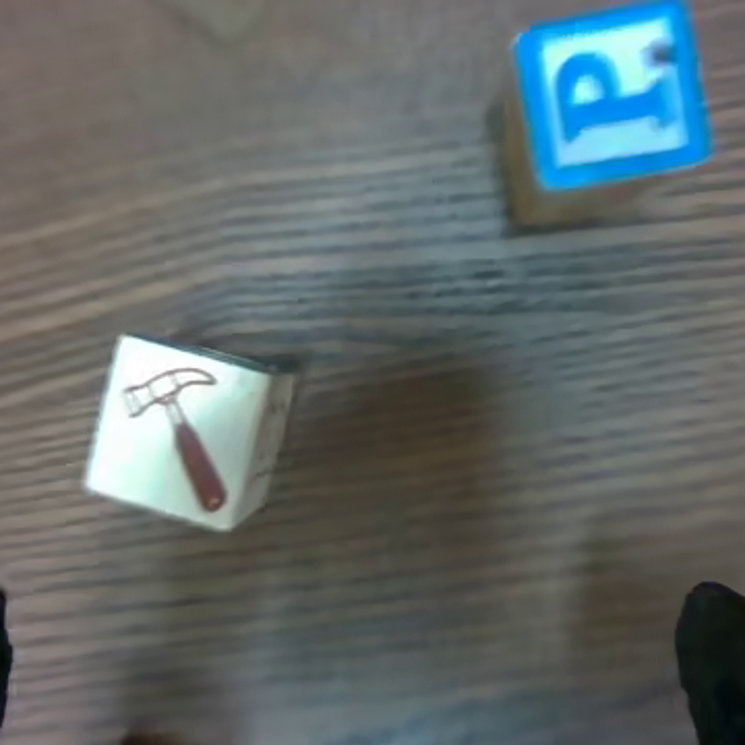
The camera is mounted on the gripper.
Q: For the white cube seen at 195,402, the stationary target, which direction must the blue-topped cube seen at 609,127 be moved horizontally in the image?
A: left
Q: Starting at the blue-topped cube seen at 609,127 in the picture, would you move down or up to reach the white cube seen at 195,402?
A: down
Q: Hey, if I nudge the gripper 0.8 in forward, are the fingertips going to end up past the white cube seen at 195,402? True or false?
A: false
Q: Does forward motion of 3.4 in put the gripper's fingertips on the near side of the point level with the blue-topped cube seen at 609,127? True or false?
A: false
